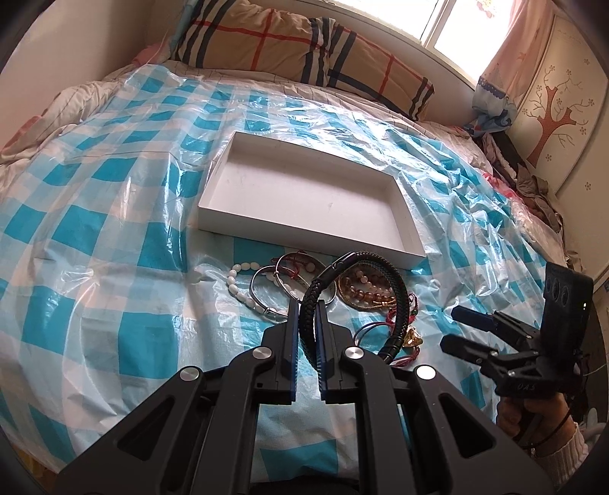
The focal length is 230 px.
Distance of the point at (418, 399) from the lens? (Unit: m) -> 0.055
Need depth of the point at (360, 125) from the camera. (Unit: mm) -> 663
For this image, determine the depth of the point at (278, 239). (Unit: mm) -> 256
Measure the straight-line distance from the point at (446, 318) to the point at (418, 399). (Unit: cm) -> 27.0
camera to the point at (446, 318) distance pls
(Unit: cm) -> 26.6
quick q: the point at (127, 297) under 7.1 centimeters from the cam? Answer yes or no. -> no
